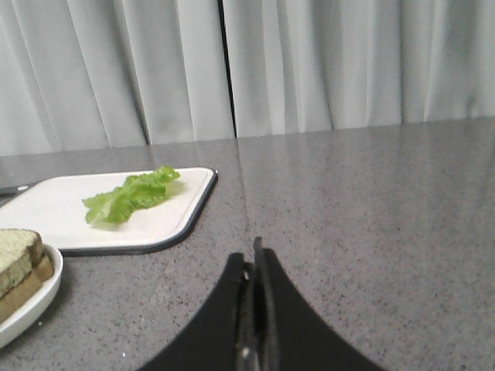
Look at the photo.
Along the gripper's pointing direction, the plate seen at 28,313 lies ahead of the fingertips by 146 mm.
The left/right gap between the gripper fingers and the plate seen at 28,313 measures 175 mm to the left.
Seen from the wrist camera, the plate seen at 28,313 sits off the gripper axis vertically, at 136 mm down.
